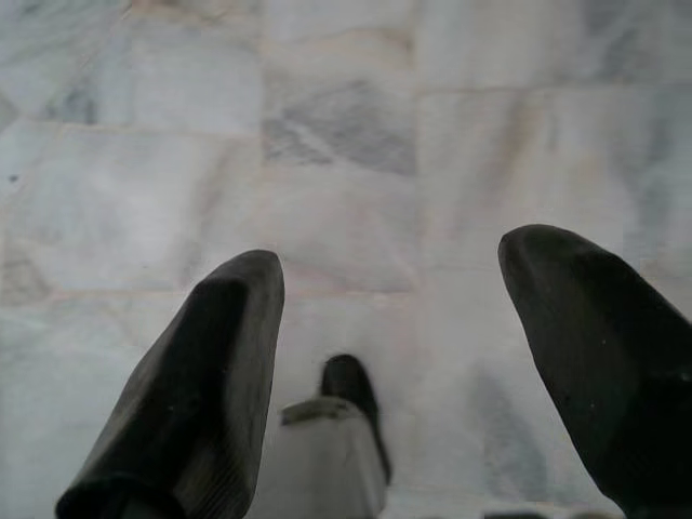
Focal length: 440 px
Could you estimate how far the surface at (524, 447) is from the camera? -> 0.627m.
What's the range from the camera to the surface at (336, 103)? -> 0.730m.
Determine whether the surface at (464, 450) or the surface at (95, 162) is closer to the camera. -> The surface at (464, 450).
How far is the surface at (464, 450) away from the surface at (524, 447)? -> 0.087m.
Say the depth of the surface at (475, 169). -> 0.700m.
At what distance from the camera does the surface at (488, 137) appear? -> 0.724m.
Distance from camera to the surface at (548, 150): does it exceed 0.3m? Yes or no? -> Yes.
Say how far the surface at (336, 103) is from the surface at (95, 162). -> 0.448m.
